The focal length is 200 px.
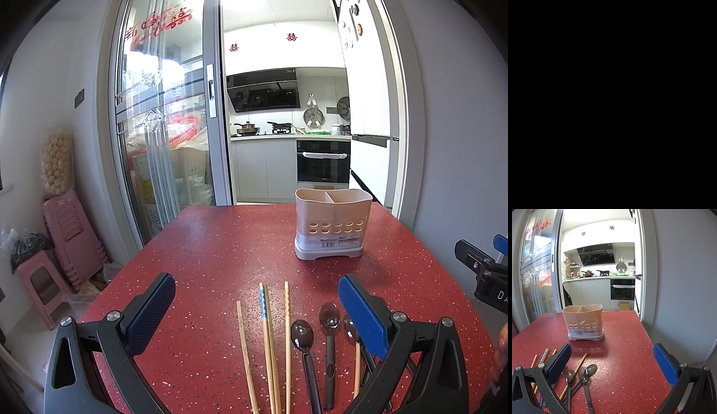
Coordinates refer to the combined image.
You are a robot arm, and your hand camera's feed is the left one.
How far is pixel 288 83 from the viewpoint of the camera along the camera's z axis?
6.645 ft

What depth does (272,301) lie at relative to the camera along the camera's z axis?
302 millimetres

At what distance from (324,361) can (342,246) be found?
0.244m

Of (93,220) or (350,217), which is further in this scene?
(93,220)

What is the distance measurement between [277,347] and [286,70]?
236.9 cm

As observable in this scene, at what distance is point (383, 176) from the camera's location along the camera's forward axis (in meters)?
0.664

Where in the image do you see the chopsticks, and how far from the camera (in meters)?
[267, 335], 0.238 meters

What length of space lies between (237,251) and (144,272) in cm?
22.8

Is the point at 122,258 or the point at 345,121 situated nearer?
the point at 122,258

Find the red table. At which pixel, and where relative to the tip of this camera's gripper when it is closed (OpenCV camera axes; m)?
[222, 242], offset (-0.085, 0.027, 0.360)

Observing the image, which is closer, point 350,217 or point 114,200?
point 350,217

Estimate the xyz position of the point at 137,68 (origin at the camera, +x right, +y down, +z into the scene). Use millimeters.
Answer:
(-588, -740, 626)

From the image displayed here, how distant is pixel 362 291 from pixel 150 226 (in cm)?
118.8

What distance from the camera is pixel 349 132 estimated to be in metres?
1.905

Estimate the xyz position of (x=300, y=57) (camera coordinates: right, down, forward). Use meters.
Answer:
(0.480, -1.743, 1.576)

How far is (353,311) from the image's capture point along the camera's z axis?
3.34 inches

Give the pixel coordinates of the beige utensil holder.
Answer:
(333, 223)

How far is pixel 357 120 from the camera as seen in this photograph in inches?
42.64

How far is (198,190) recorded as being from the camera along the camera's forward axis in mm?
940

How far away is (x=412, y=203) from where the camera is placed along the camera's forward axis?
497 millimetres
